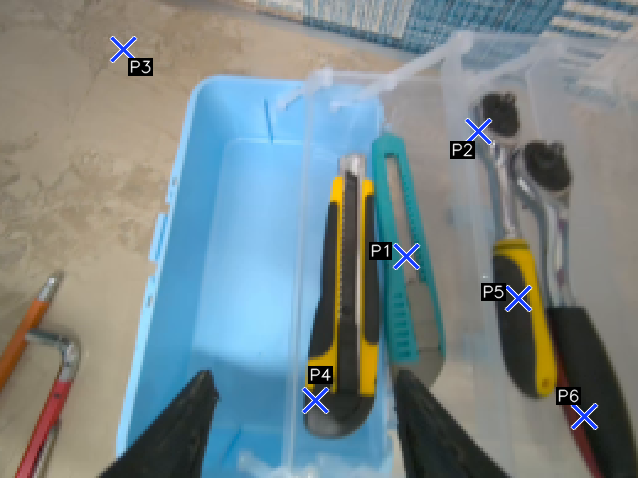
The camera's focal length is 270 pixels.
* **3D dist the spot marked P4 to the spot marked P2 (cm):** 16.4
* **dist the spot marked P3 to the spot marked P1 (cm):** 40.2
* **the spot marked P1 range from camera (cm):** 17.3
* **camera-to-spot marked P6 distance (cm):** 11.9
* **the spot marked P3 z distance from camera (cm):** 31.7
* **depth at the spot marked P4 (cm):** 14.2
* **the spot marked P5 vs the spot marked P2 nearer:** spot marked P5
